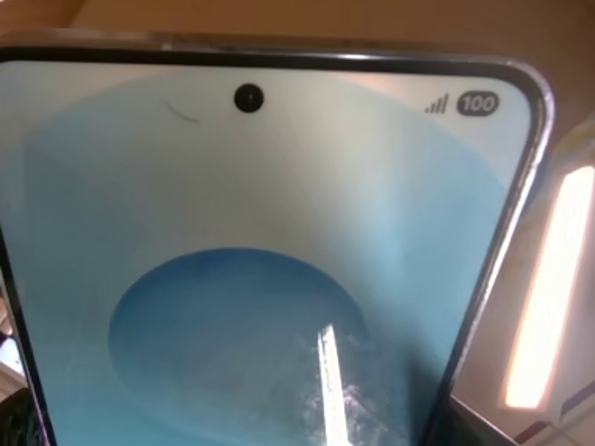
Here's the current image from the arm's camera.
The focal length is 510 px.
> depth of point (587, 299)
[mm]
2188 mm.
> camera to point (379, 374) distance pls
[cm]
8.1 cm.
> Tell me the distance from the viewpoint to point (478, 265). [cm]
7.4 cm.
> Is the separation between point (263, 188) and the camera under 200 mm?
Yep.
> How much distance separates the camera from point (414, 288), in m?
0.074 m.
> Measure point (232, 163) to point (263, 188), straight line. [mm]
5 mm.
